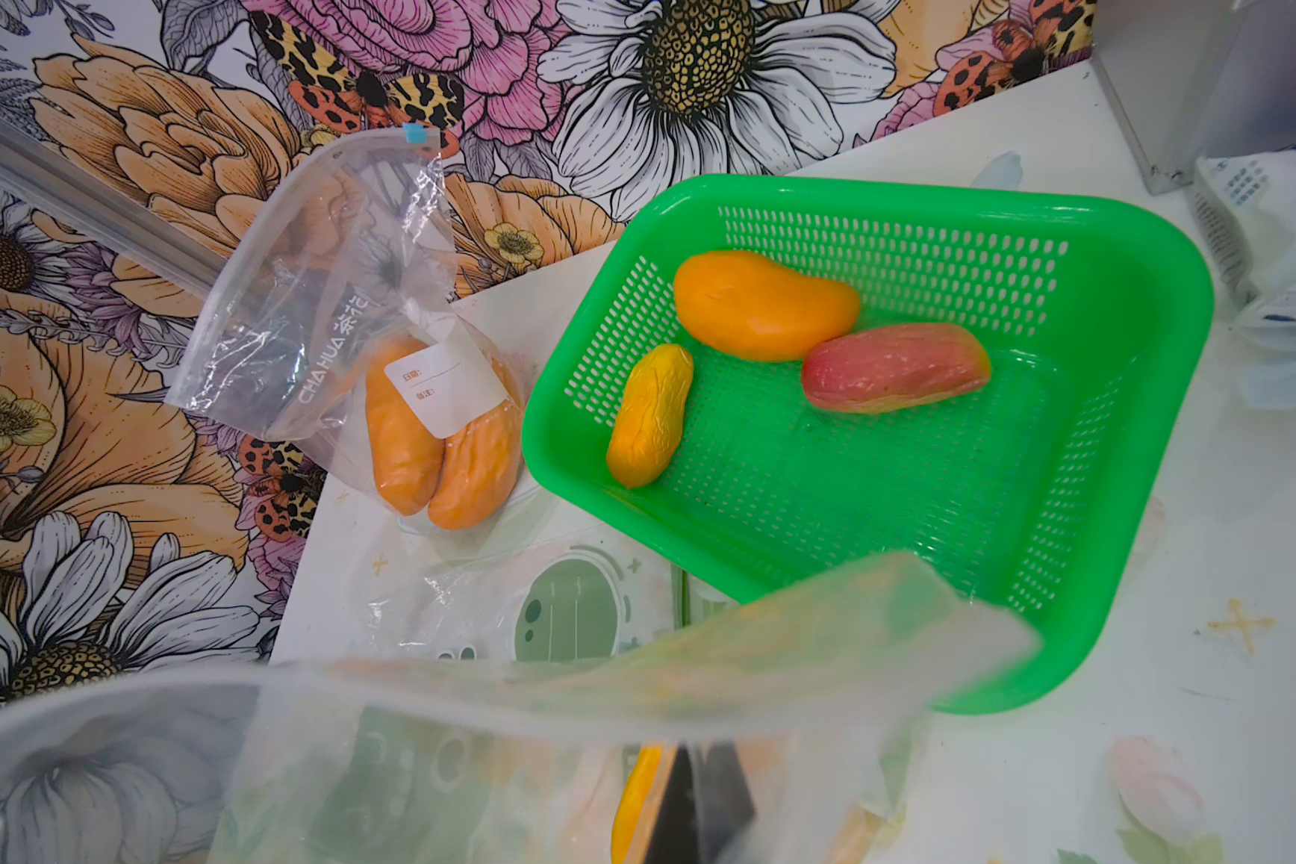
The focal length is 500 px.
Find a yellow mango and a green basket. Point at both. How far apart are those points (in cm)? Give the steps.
Yellow mango: at (644, 443), depth ~ 40.2 cm
Green basket: at (1002, 480), depth ~ 32.5 cm
Difference in the image plane ~ 24.3 cm
Depth difference = 40.2 - 32.5 = 7.7 cm
Straight-line distance = sqrt(difference in the image plane**2 + depth difference**2) = sqrt(24.3**2 + 7.7**2) = 25.5 cm
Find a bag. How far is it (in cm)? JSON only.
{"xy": [331, 359], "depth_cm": 34.6}
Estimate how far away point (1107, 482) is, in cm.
22.8
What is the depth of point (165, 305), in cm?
57.4
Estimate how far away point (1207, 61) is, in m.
0.286
